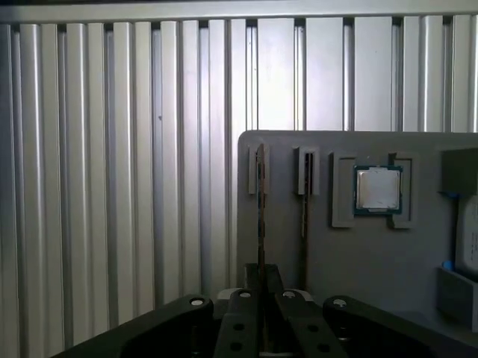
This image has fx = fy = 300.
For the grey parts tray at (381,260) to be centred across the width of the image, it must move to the left.
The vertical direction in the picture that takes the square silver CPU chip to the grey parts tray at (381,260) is down.
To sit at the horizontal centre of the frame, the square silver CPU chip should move left.
